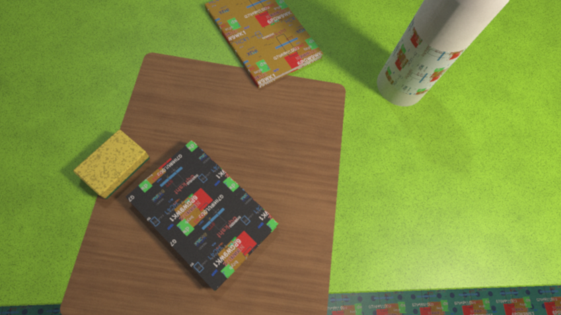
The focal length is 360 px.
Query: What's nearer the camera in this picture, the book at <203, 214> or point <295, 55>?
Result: The book at <203, 214>
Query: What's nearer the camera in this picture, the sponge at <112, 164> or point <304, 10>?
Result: The sponge at <112, 164>
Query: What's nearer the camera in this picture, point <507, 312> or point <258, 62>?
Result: Point <258, 62>
